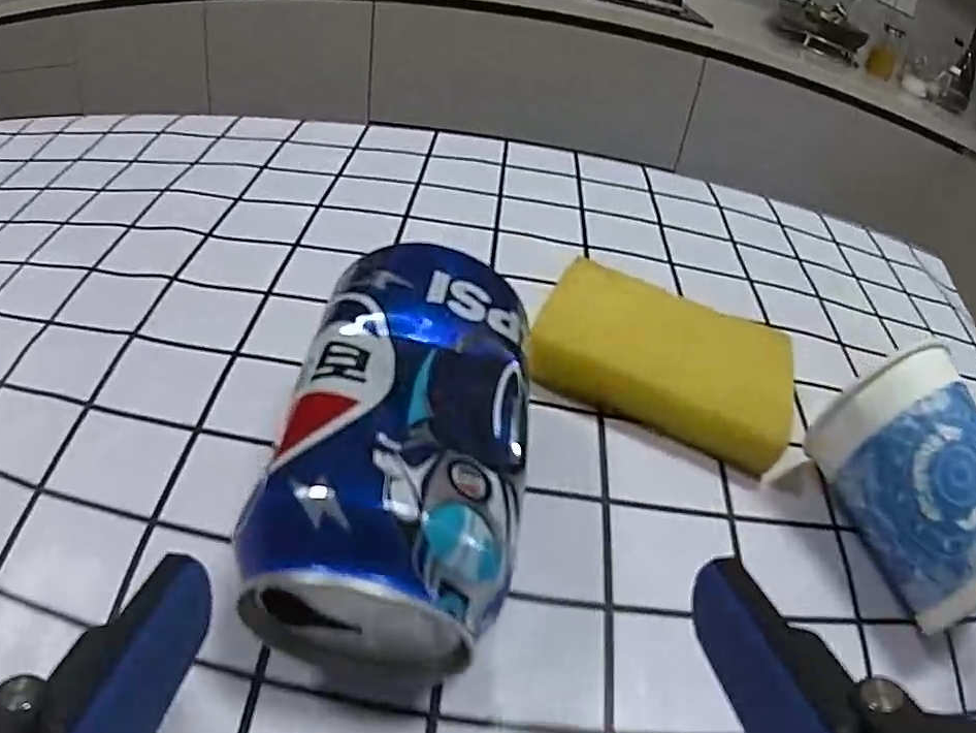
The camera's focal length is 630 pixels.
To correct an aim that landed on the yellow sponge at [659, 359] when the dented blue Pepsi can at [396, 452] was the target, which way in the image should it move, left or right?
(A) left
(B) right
A
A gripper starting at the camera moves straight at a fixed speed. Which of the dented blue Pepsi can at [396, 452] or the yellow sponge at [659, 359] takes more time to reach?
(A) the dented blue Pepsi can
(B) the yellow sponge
B
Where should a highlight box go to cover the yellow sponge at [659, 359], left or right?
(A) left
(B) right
B
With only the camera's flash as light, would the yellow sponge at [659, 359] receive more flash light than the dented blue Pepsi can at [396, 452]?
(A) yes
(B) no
B
